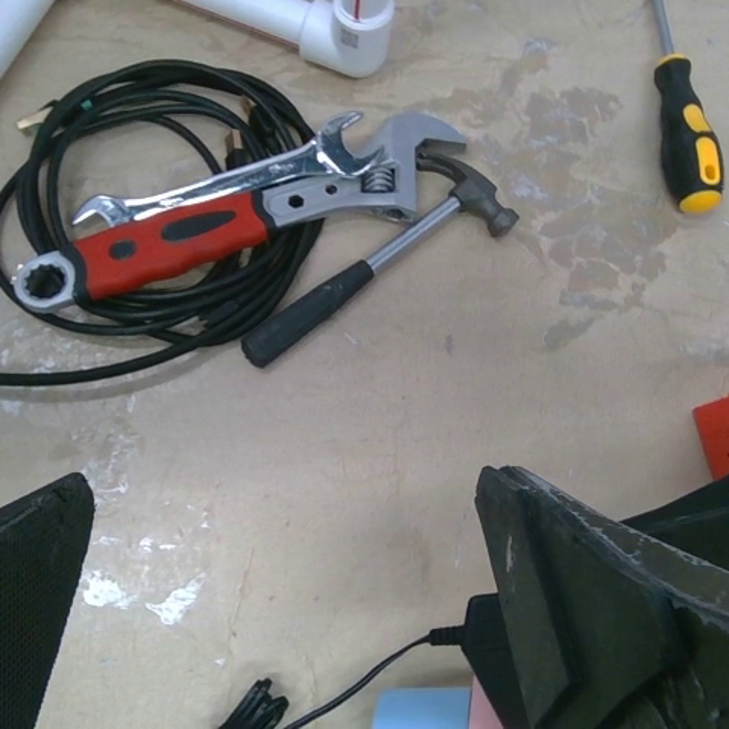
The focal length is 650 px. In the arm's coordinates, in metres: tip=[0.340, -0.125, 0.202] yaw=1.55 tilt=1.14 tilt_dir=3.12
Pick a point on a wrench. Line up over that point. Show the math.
Wrench: pixel (195, 243)
Where the gripper would land: (304, 529)
Offset right in the image: about -0.059 m
Offset up in the image: about 0.140 m
Image right, in the arm's axes = (cos(yaw), sin(yaw)) = (cos(1.55), sin(1.55)) = (0.021, 1.000)
Image up, in the arm's axes = (-sin(yaw), cos(yaw)) = (-1.000, 0.021)
Move = offset right * image right + offset up * image up = -0.059 * (0.021, 1.000) + 0.140 * (-1.000, 0.021) = (-0.141, -0.056) m
Target = tip + move = (0.340, -0.125) + (-0.141, -0.056) = (0.199, -0.181) m
Length of the move = sqrt((-0.141)^2 + (-0.056)^2) = 0.152 m
Lined up already (within 0.02 m)? 0.152 >= 0.02, so no
